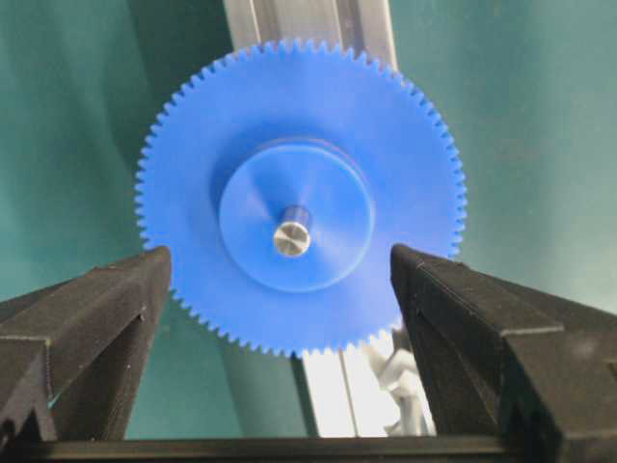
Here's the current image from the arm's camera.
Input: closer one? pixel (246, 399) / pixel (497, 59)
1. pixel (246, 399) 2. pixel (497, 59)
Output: 2
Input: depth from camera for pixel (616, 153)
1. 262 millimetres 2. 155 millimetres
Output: 1
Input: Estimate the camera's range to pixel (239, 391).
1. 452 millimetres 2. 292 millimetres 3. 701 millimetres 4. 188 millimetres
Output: 2
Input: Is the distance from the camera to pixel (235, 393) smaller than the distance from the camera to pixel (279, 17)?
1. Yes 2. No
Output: 2
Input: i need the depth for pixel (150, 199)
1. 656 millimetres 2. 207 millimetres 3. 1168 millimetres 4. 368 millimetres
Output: 2
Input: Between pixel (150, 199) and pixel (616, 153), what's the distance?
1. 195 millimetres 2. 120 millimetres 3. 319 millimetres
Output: 1
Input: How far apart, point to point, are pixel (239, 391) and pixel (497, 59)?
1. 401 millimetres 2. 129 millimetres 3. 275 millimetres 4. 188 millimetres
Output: 4
